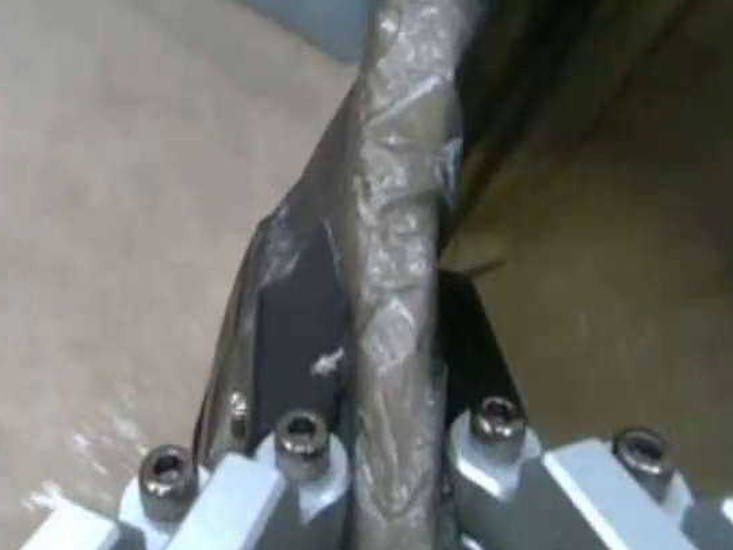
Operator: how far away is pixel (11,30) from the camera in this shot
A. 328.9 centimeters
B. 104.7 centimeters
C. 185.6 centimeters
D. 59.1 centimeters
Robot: D
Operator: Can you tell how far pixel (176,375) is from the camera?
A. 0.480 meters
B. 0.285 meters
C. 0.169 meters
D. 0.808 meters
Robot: A
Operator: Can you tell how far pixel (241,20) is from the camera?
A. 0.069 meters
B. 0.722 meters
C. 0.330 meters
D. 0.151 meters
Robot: B
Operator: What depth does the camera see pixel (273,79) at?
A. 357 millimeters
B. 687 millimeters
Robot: B
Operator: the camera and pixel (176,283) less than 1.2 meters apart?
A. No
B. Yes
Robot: B
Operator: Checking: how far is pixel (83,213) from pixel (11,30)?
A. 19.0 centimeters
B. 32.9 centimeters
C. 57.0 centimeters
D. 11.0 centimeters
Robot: A
